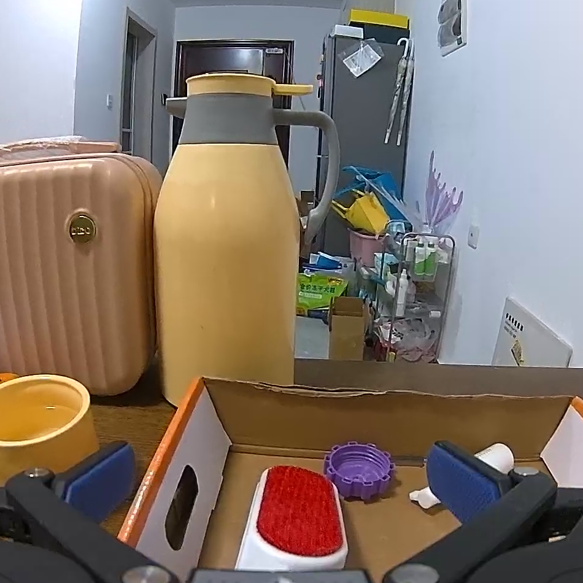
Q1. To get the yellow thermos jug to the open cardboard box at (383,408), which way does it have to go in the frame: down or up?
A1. Down.

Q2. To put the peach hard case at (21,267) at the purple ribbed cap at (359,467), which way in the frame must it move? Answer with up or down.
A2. Down.

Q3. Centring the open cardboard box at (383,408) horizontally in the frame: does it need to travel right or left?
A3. Left.

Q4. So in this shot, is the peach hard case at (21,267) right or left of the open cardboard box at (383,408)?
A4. Left.

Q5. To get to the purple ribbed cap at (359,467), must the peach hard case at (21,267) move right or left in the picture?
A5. Right.

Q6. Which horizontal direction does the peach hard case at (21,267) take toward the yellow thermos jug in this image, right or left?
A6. Right.

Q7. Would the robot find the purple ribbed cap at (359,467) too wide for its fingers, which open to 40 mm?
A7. Yes.

